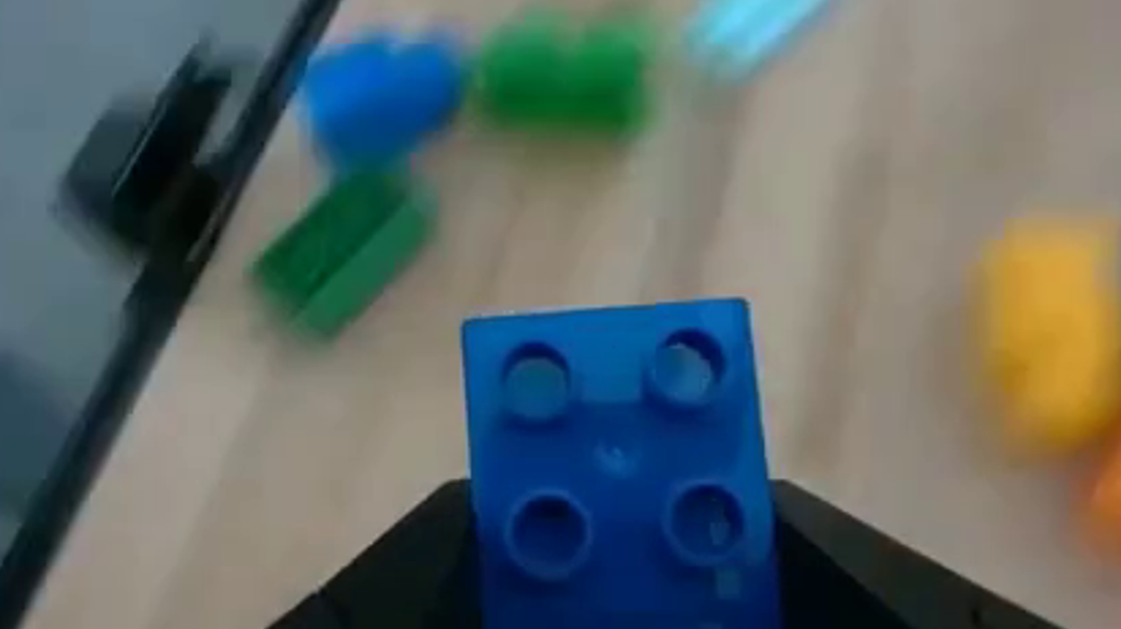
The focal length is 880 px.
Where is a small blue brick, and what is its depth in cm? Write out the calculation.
Pixel: (613, 401)
Edges: (477, 527), (770, 505)
Apparent size = √((770 − 477)² + (527 − 505)²) = 294 px
True size ≈ 3.1 cm
Distance = focal length × true size / apparent size = 880 × 3.1 / 294 = 9.3 cm
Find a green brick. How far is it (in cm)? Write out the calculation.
Pixel: (327, 265)
Edges: (284, 310), (411, 183)
Apparent size = √((411 − 284)² + (310 − 183)²) = 180 px
True size ≈ 6.1 cm
Distance = focal length × true size / apparent size = 880 × 6.1 / 180 = 29.8 cm
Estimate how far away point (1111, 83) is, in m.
0.293
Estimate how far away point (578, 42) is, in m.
0.306
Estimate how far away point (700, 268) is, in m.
0.290
